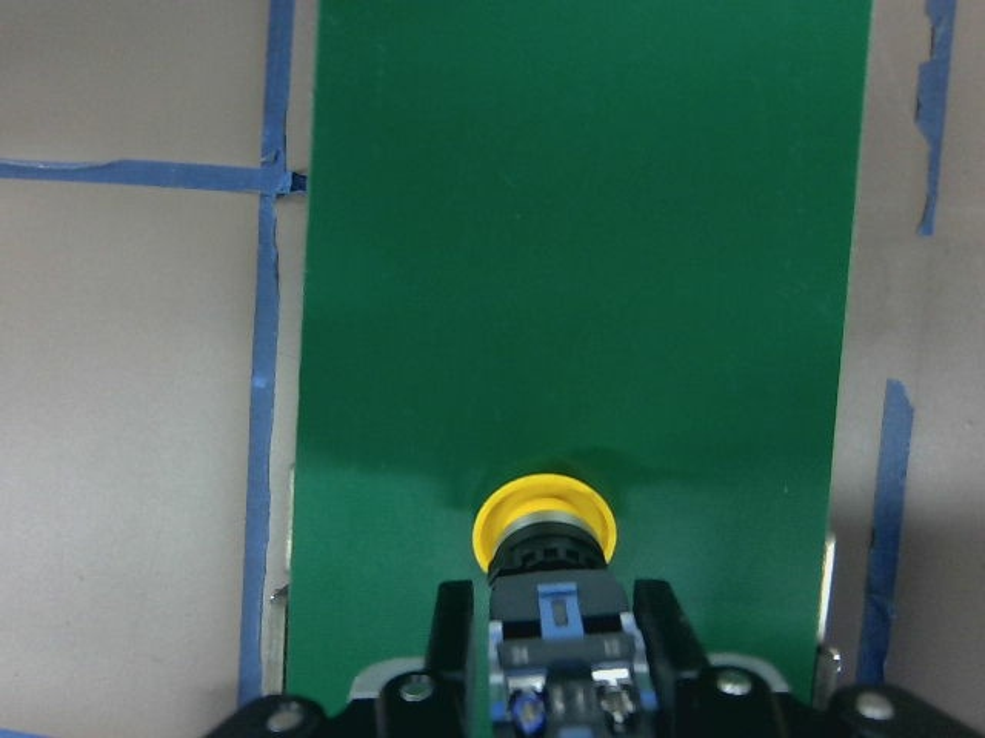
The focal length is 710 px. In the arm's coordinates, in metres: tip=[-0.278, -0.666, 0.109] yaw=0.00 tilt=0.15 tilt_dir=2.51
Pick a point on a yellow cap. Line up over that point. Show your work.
Yellow cap: pixel (539, 492)
Where the gripper would land: (552, 627)
Error right in the picture ≈ -0.005 m
Error up in the picture ≈ 0.024 m
Picture right, in the arm's axes = (cos(yaw), sin(yaw)) = (cos(0.00), sin(0.00)) = (1.000, 0.000)
Picture up, in the arm's axes = (-sin(yaw), cos(yaw)) = (0.000, 1.000)
Move = error right * picture right + error up * picture up = -0.005 * (1.000, 0.000) + 0.024 * (0.000, 1.000) = (-0.005, 0.024) m
Goal = tip + move = (-0.278, -0.666) + (-0.005, 0.024) = (-0.283, -0.642) m
Distance to move = sqrt((-0.005)^2 + 0.024^2) = 0.025 m
Lined up before moving (within 0.02 m)? 0.025 >= 0.02, so no
